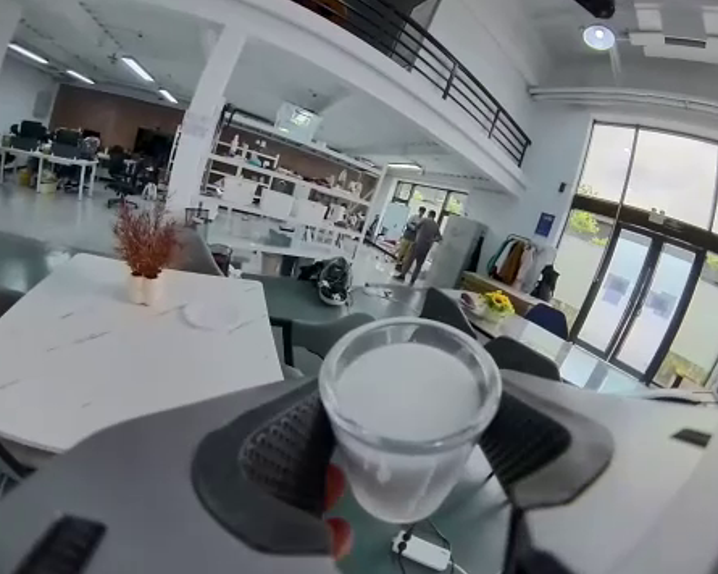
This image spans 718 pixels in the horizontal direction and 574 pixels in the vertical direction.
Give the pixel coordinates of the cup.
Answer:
(410,408)

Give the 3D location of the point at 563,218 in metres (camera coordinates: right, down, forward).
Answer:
(3.644, -1.150, 3.321)

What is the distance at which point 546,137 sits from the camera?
342.3 centimetres

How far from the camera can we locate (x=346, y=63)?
1.90 meters

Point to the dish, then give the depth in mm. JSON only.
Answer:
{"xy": [217, 315], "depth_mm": 661}

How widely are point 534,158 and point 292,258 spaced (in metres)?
4.88

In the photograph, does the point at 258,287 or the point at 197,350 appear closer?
the point at 197,350

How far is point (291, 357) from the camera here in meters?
1.02

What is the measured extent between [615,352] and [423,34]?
5.75 metres

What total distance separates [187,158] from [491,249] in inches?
199.93

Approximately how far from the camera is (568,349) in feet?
4.01

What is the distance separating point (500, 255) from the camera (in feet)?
13.12

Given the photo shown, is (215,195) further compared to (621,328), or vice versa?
(621,328)

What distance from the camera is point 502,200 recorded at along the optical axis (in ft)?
14.19

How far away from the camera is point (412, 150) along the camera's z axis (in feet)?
13.56

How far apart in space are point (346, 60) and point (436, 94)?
121.2 cm

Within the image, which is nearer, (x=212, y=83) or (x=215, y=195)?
(x=212, y=83)

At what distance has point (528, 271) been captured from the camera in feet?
12.03

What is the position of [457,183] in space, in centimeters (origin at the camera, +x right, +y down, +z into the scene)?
(232.4, -248.8, 517.8)
